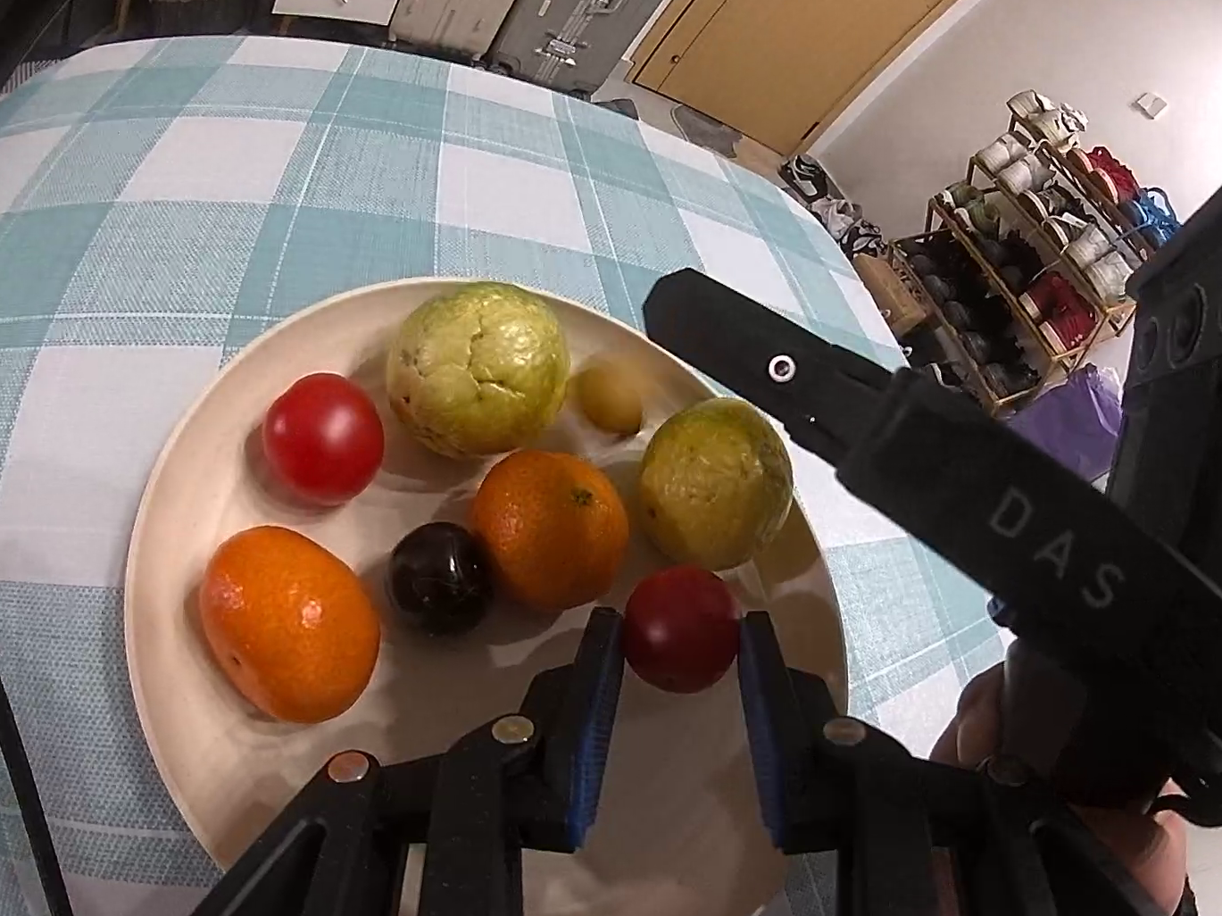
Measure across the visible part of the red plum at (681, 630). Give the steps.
Physical size ≈ 3.0 cm
Edge pixels: (681, 565), (681, 694)
Size in the image = 694 - 565 = 129 px
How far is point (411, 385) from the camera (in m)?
0.134
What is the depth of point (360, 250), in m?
0.187
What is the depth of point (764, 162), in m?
2.257
